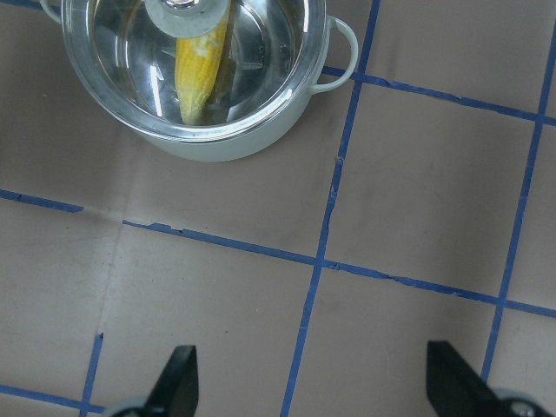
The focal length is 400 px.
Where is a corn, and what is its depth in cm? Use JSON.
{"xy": [197, 54], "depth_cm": 40.7}
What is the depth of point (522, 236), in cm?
51.1
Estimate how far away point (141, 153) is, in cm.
50.6
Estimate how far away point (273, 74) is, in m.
0.461
